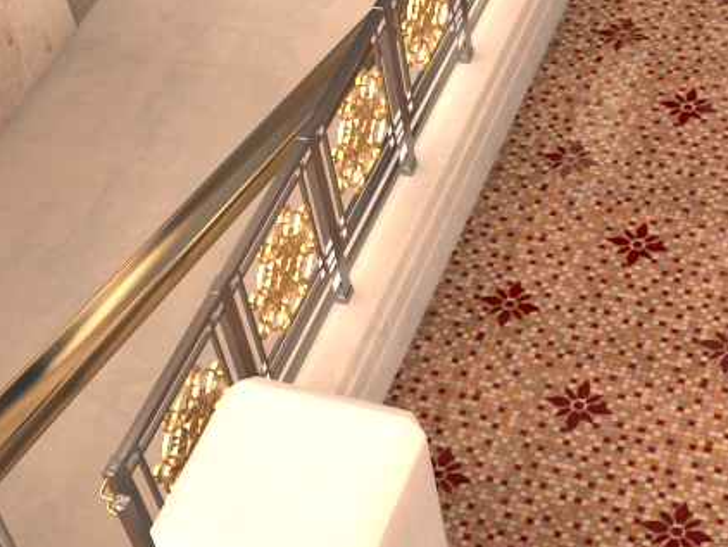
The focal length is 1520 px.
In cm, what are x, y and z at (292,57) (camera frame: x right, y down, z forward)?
(-44, -132, 935)

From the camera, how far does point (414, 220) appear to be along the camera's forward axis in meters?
3.76

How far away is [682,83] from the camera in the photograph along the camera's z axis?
4.32m

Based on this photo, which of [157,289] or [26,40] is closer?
[157,289]

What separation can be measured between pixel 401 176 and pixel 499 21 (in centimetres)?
64

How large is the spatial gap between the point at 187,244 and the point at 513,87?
1.28 m

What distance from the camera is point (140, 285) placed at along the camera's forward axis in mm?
3252

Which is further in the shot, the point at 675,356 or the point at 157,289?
the point at 675,356

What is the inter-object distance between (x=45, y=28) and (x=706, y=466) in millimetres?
6943

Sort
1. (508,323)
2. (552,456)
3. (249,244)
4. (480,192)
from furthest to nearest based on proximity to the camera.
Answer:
(480,192)
(508,323)
(552,456)
(249,244)

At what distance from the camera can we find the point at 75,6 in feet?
32.2

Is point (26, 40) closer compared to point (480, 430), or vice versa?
point (480, 430)

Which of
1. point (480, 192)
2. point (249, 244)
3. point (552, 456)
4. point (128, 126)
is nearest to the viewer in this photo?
point (249, 244)

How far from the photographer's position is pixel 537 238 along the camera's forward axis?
400 cm

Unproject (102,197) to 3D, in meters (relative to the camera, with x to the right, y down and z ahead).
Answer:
(-1.49, -0.43, 8.76)

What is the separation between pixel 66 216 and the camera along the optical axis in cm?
870

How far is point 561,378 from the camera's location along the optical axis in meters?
3.68

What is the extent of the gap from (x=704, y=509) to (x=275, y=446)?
119cm

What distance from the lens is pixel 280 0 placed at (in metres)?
9.75

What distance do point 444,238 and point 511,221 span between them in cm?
23

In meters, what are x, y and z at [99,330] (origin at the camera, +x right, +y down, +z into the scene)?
(-0.54, 0.12, 3.12)

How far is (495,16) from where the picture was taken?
423 centimetres

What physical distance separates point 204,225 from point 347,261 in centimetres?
36
